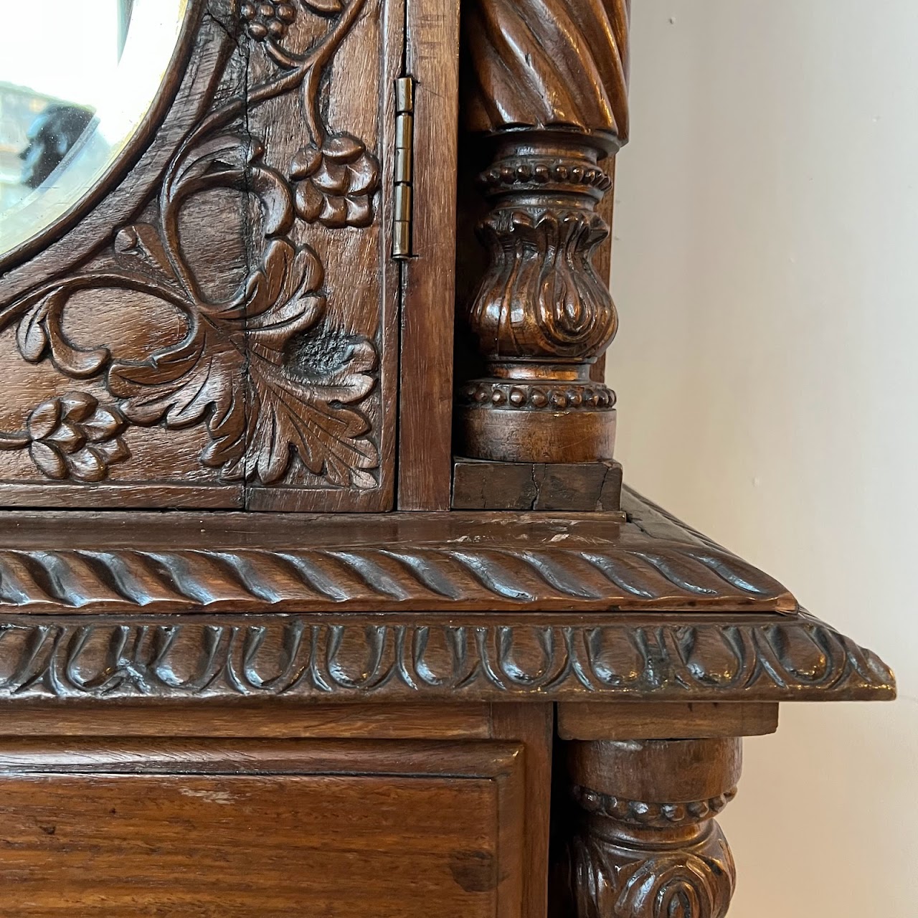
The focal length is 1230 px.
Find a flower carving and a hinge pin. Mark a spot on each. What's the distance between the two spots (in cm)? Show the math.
Flower carving: pixel (335, 182), depth ≈ 52.3 cm
Hinge pin: pixel (403, 168), depth ≈ 52.0 cm
Difference in the image plane ≈ 3.0 cm
Depth difference = 52.3 - 52.0 = 0.3 cm
Straight-line distance = √(difference in the image plane² + depth difference²) = √(3.0² + 0.3²) = 3.0 cm
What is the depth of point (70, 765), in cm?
46.0
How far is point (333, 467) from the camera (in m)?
0.533
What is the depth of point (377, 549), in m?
0.476
